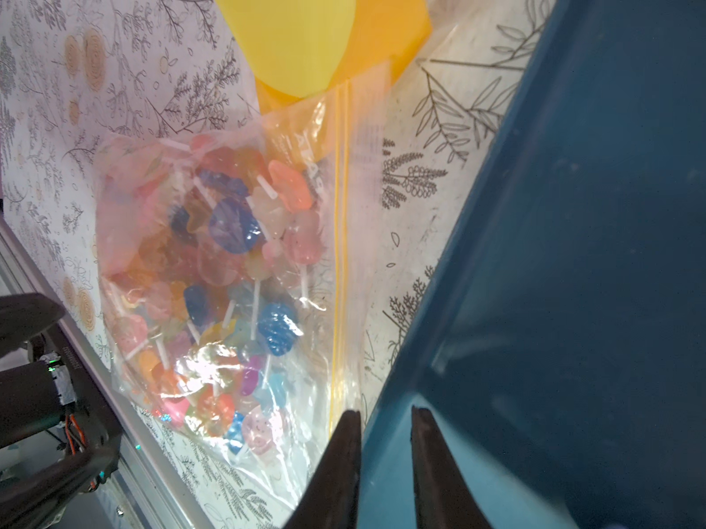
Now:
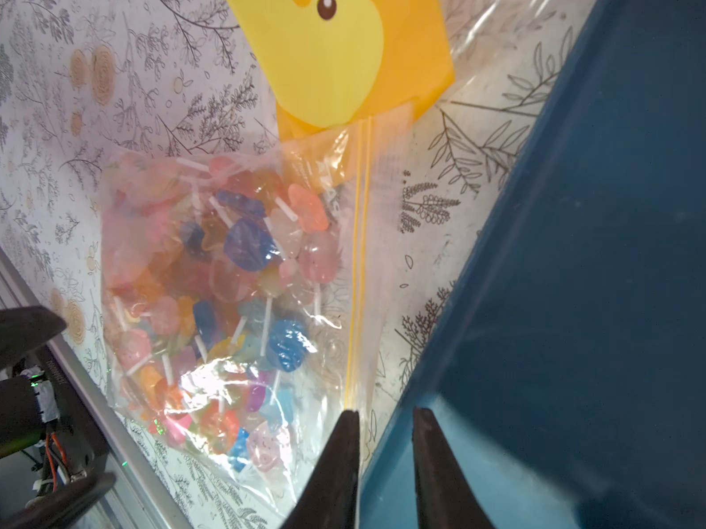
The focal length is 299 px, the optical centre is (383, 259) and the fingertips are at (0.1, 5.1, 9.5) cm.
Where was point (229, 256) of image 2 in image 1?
[214, 238]
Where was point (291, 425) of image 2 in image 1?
[283, 409]
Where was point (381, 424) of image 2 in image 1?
[370, 408]
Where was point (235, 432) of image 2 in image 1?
[229, 415]
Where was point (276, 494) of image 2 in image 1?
[272, 476]
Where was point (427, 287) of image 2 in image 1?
[415, 265]
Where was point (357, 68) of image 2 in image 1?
[331, 26]
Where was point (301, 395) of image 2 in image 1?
[293, 379]
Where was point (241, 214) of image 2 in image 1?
[225, 195]
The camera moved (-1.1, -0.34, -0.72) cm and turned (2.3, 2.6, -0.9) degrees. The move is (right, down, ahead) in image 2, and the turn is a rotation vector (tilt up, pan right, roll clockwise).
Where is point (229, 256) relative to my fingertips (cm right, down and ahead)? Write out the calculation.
Same point in image 1: (214, 238)
Lens distortion: small
Corrected for the turn = (214, 238) rotated by (-2.3, -2.6, 0.9) degrees = (196, 247)
Shift in x = 196 - 229 = -33 px
Pixels from centre = 196 - 383 = -187 px
Depth = (focal length * move right - pixels from centre * move ahead) / shift = (299 * (-1.1) - (-187) * (-0.72)) / (-33) = (-328.9 - 134.64) / (-33) = -463.54 / (-33) = 14.0 cm
Right of the camera = (x - centre x) * depth / focal length = (229 - 383) * 14.0 / 299 = -7.2 cm
Down from the camera = (y - centre y) * depth / focal length = (256 - 259) * 14.0 / 299 = -0.1 cm
Offset = (right, down, depth) - fingertips = (-7.2, -0.1, 14.0) - (0.1, 5.1, 9.5) = (-7.3, -5.2, 4.5) cm
If I closed now, would that point be between the fingertips? no
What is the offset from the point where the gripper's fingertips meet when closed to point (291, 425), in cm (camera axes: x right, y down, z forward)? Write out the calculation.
Same point in image 1: (283, 409)
Lens distortion: small
Corrected for the turn = (283, 409) rotated by (-2.3, -2.6, 0.9) degrees = (263, 425)
Shift in x = 263 - 291 = -28 px
Pixels from centre = 263 - 383 = -120 px
Depth = (focal length * move right - pixels from centre * move ahead) / shift = (299 * (-1.1) - (-120) * (-0.72)) / (-28) = (-328.9 - 86.4) / (-28) = -415.3 / (-28) = 14.8 cm
Right of the camera: about -4.6 cm
Down from the camera: about 7.7 cm
Offset = (right, down, depth) - fingertips = (-4.6, 7.7, 14.8) - (0.1, 5.1, 9.5) = (-4.7, 2.6, 5.3) cm
If I closed now, would that point be between the fingertips? no
